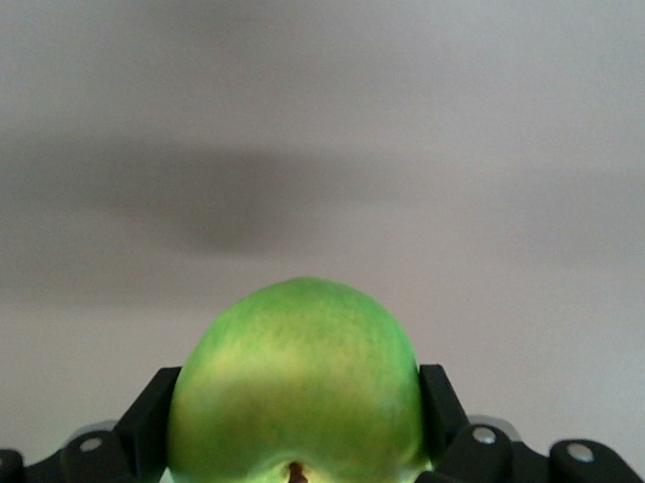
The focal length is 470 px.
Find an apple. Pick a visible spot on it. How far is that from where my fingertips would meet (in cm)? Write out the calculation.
Where the fingertips would meet: pixel (301, 379), depth ≈ 16.4 cm
Apple: pixel (296, 400), depth ≈ 12.3 cm
Ahead = object depth - fingertip depth = 12.3 - 16.4 = -4.1 cm
Right of the fingertips ≈ 0.1 cm
Down from the fingertips ≈ -0.9 cm
Straight-line distance = √(ahead² + right² + down²) = √((-4.1)² + 0.1² + (-0.9)²) = 4.2 cm
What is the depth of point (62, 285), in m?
0.376
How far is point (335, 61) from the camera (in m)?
0.298
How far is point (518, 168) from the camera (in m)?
0.340
